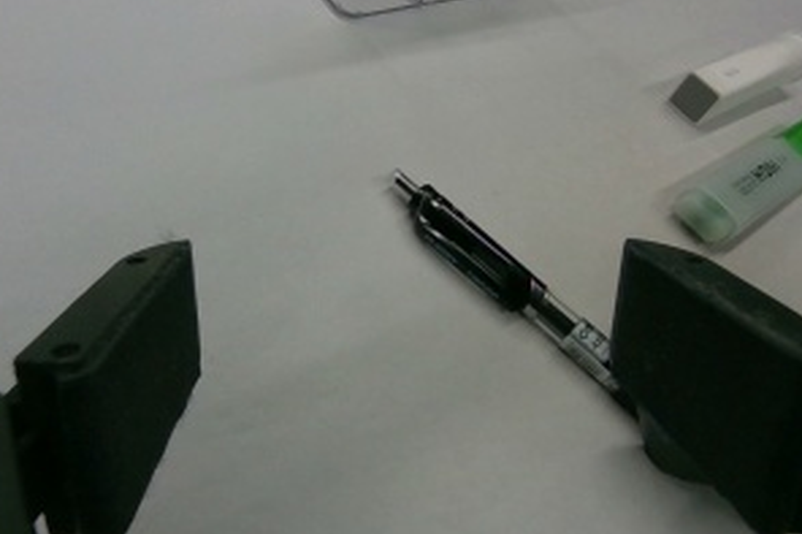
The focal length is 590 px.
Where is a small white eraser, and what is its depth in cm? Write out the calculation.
Location: (773, 63)
Edges: (735, 55), (752, 95)
Size in pixels = sqrt((752 - 735)^2 + (95 - 55)^2) = 43 px
Physical size: about 2.0 cm
Depth = focal length * physical size / size in pixels = 590 * 2.0 / 43 = 27.4 cm
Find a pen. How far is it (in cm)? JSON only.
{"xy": [451, 231], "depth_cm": 19.3}
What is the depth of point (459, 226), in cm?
19.3
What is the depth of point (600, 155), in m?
0.244
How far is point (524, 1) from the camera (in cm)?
30.4
